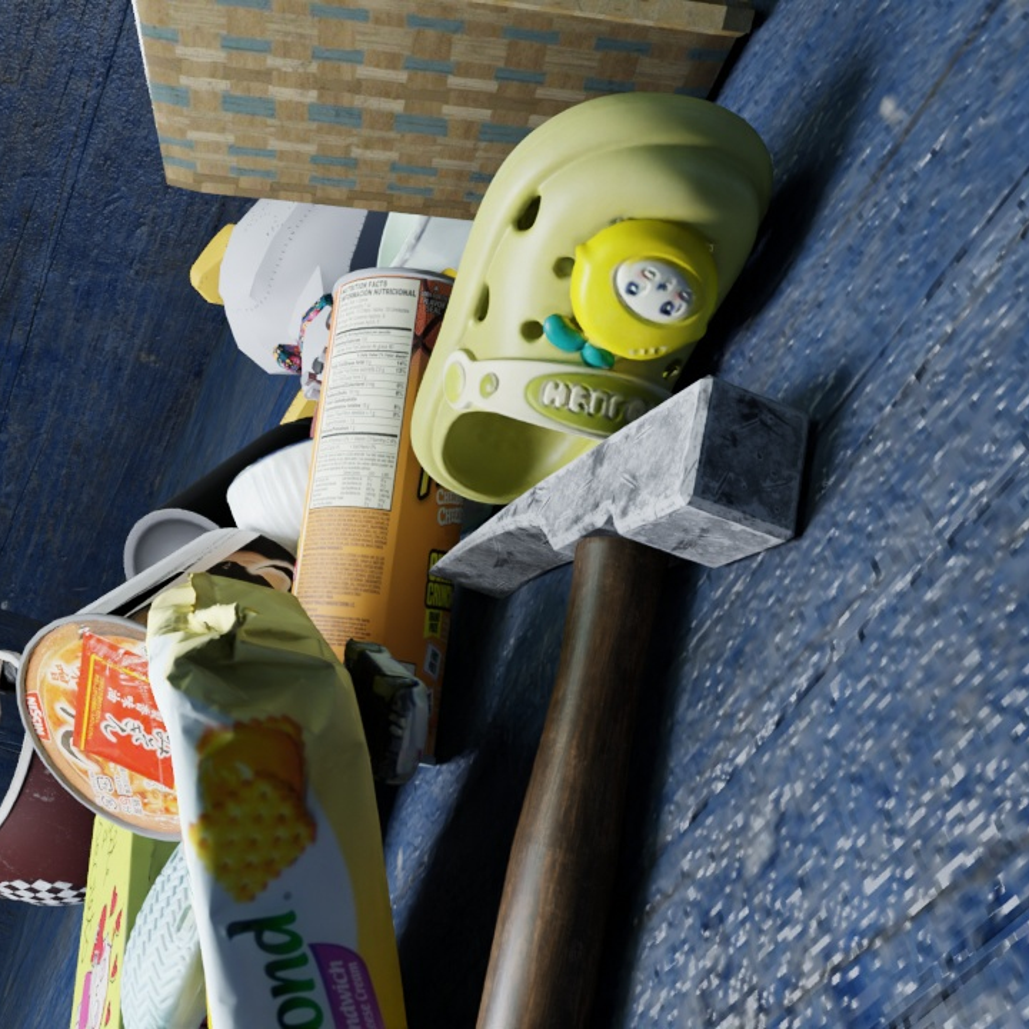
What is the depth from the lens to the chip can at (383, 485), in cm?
59.9
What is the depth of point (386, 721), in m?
0.489
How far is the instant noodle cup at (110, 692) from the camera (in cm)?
64.2
